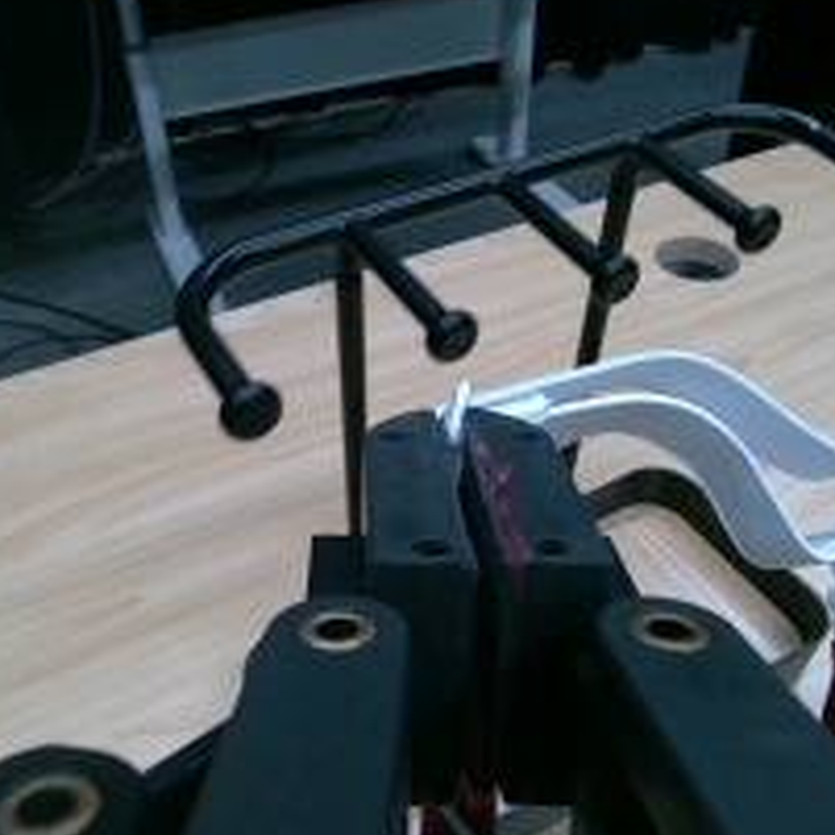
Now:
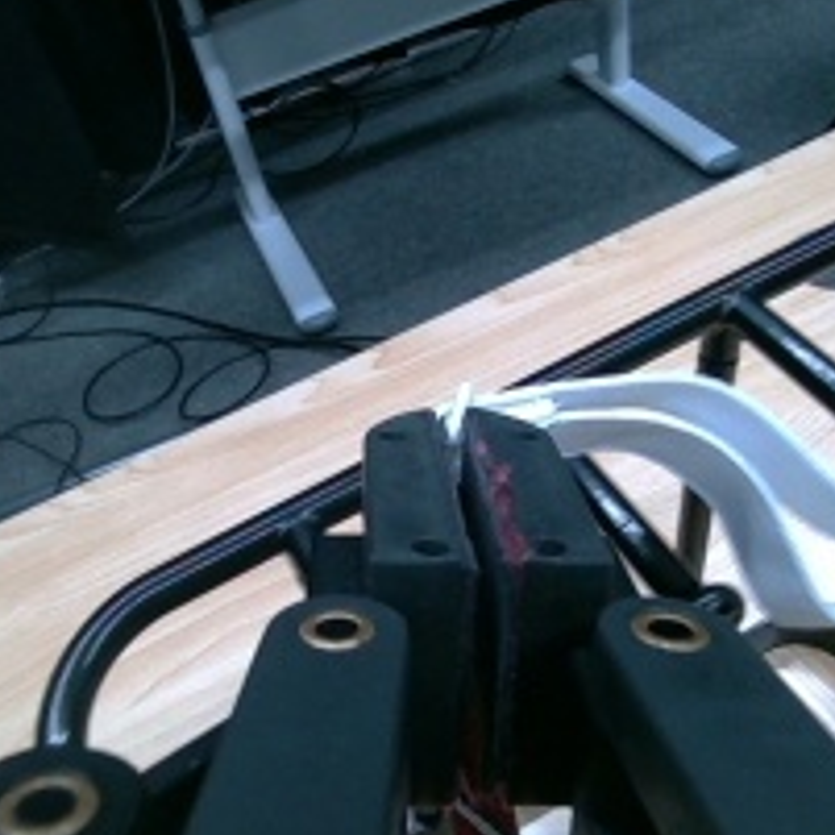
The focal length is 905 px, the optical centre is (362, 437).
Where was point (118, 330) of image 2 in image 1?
[15, 323]
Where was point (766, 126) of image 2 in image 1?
hidden
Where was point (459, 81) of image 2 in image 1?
[369, 140]
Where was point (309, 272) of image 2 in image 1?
hidden
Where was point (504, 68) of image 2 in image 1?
[412, 136]
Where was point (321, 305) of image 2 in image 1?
hidden
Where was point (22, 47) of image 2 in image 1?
out of view
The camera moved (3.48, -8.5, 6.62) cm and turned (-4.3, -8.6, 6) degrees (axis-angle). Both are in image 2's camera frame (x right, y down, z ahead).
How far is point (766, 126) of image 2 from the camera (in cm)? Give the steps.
In image 1: hidden, so can't triangulate
Estimated depth ≈ 160.4 cm
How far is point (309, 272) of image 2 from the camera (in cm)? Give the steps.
In image 1: hidden, so can't triangulate
Estimated depth ≈ 152.4 cm
